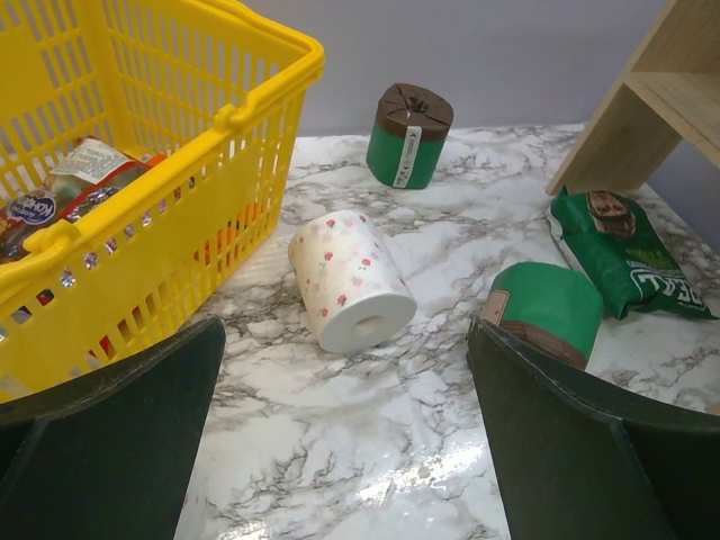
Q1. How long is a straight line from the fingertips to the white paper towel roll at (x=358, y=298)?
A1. 26.2 cm.

